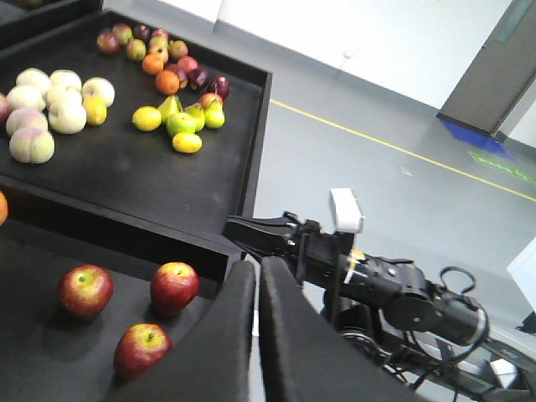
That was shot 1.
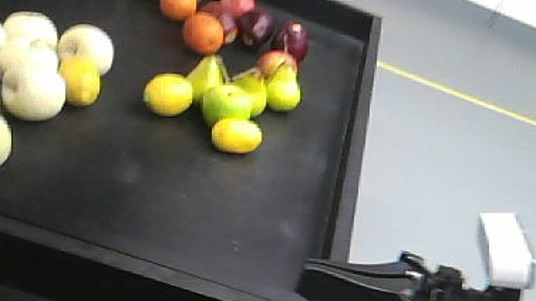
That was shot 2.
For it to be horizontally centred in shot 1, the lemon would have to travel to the right.
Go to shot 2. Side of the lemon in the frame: left.
